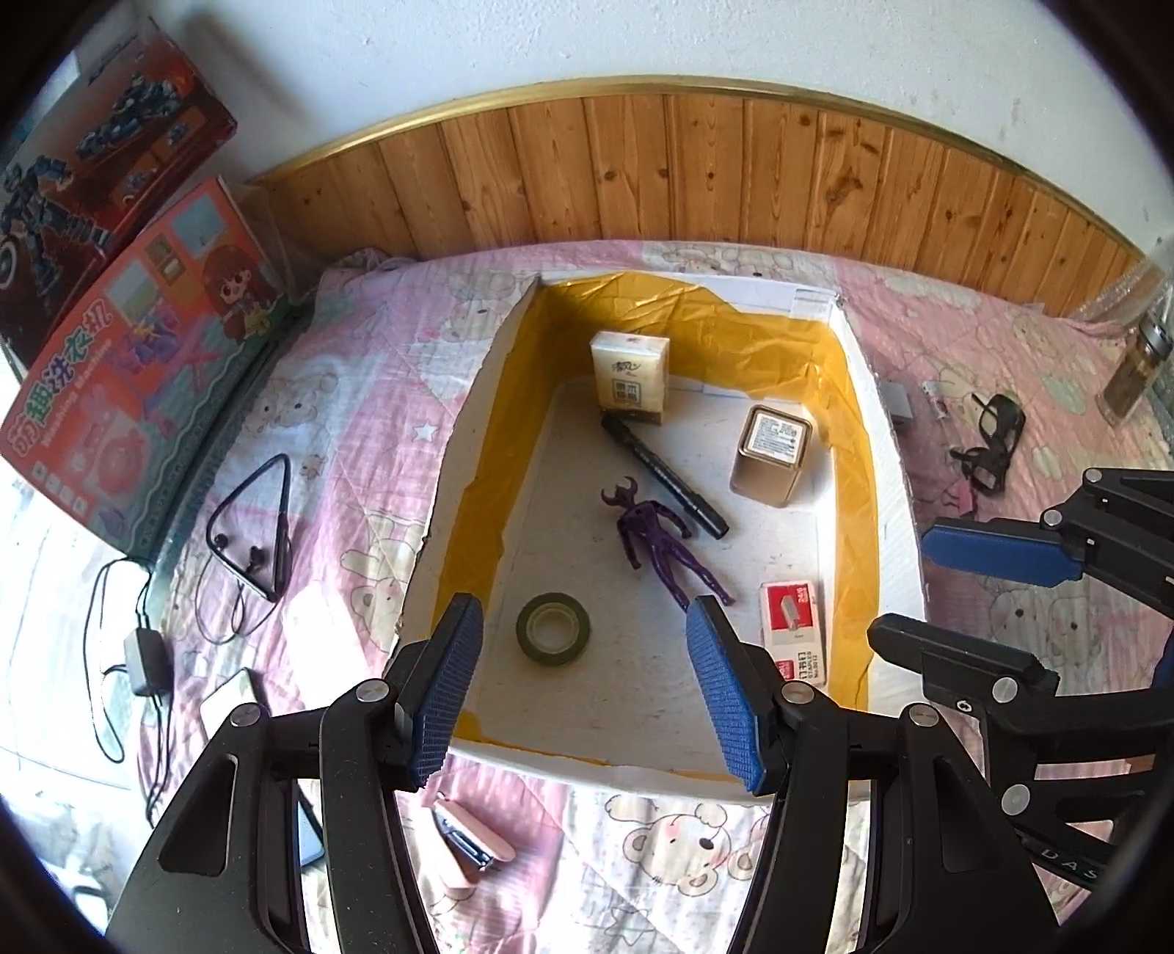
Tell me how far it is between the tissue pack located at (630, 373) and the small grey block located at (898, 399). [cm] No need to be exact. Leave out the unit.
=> 25
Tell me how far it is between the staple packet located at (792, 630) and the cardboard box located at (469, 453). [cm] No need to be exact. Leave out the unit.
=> 22
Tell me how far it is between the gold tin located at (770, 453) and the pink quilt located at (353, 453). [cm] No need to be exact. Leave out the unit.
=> 36
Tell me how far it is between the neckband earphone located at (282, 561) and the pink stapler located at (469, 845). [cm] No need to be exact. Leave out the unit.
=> 28
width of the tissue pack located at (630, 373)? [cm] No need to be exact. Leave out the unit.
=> 6
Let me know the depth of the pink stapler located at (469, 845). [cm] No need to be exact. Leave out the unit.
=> 20
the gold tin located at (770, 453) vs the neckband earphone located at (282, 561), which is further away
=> neckband earphone
